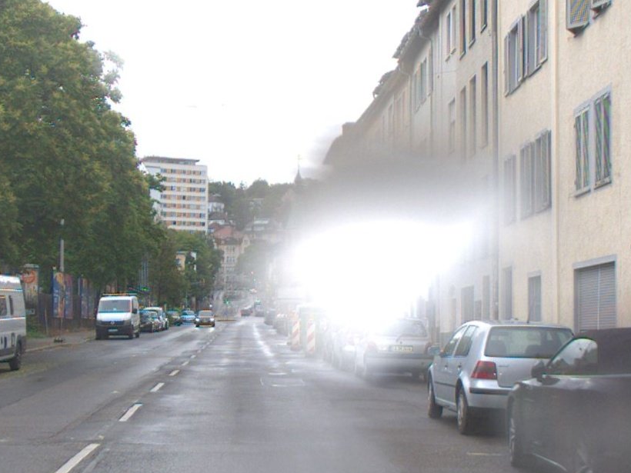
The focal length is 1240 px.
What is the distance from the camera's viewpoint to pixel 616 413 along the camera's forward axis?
942 cm

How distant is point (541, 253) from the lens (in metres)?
32.0

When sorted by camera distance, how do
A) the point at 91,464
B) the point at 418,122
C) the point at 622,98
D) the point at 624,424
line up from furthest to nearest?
1. the point at 418,122
2. the point at 622,98
3. the point at 91,464
4. the point at 624,424

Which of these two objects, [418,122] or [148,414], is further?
[418,122]

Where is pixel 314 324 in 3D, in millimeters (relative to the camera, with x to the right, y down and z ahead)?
(-55, 2968, 43581)

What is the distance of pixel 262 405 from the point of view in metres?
19.1

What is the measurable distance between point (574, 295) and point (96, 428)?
15859mm

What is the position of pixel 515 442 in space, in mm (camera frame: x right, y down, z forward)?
(2086, 2044, 12923)

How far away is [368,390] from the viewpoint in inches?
928

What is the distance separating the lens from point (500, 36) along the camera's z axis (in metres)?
37.0

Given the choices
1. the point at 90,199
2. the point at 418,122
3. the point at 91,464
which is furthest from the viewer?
the point at 418,122

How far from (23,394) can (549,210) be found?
14748 mm

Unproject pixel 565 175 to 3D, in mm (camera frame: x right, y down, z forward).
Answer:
(5893, -1355, 29626)

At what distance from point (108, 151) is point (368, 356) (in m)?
14.6

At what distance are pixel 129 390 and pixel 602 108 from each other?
1156cm

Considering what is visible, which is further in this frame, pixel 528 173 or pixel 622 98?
pixel 528 173

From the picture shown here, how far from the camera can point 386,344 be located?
28213 millimetres

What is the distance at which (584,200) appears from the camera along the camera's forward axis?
92.1 feet

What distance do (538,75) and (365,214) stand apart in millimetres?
44745

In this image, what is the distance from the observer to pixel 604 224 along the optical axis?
26.5 metres

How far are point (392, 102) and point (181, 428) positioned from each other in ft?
169

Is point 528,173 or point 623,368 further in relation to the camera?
point 528,173

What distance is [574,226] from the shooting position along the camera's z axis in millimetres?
28861
